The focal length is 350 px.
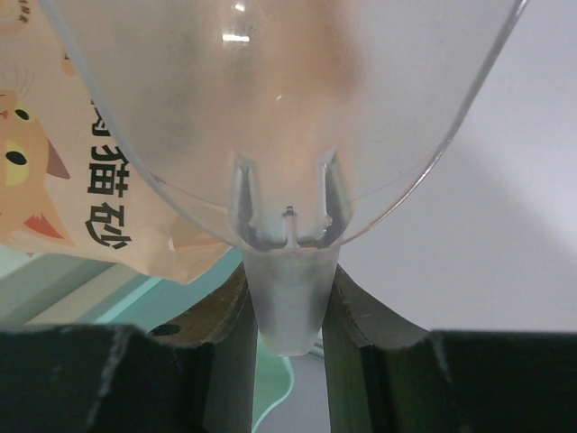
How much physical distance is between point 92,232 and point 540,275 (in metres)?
0.524

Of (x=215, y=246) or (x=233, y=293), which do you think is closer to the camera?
(x=233, y=293)

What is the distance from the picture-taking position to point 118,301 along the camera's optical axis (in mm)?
315

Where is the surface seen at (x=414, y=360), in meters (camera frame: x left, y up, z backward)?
(-0.013, -0.016, -0.039)

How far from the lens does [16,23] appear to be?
174mm

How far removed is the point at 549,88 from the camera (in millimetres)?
362

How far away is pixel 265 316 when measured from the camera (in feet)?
0.384

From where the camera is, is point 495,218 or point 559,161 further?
point 495,218

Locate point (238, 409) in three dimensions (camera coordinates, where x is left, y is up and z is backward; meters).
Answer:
(0.012, -0.043, -0.080)

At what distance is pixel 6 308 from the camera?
1.043 feet

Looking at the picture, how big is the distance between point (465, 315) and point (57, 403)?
24.25 inches

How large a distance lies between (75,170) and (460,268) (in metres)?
0.499

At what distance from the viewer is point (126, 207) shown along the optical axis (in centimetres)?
19.1

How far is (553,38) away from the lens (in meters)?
0.342

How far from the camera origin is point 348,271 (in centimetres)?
62.2

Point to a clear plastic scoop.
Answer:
(279, 108)

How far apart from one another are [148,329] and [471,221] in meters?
0.414

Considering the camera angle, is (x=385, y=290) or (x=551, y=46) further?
(x=385, y=290)
